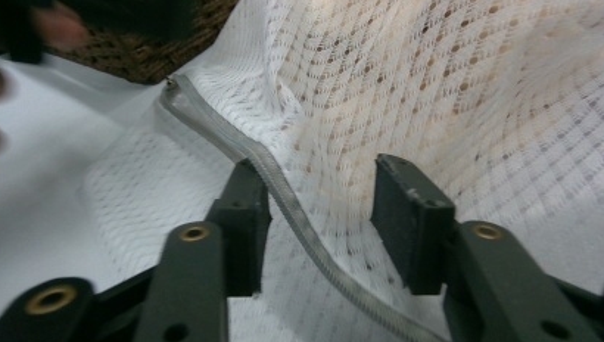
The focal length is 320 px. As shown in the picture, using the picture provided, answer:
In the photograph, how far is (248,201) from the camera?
7.9 cm

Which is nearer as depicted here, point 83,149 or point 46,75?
point 83,149

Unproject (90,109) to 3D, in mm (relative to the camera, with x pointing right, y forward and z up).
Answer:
(-175, 265, 51)

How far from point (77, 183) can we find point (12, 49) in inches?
3.19

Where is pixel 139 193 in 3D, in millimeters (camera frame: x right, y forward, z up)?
(-94, 185, -13)

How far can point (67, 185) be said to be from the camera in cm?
20.1

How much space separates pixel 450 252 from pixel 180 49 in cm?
27.1

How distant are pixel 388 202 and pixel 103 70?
316mm

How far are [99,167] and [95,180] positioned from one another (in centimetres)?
1.0

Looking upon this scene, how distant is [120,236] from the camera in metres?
0.17

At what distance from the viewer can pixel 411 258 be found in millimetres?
76

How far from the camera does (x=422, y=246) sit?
74mm

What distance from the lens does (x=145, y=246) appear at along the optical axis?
15.9 cm

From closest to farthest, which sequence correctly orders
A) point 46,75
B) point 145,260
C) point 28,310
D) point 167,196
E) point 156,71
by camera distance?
point 28,310 → point 145,260 → point 167,196 → point 156,71 → point 46,75

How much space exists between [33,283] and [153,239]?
0.188 ft

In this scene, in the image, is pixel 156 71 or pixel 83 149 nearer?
pixel 83 149

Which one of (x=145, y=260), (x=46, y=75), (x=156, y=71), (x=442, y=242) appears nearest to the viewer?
(x=442, y=242)

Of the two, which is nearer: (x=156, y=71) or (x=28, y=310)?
(x=28, y=310)

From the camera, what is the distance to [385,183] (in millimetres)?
94

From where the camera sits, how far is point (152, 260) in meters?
0.15

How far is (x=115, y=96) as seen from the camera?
0.888ft

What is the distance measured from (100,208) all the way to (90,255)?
3.2 centimetres

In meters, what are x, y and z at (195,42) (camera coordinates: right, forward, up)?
(-0.093, 0.279, 0.113)
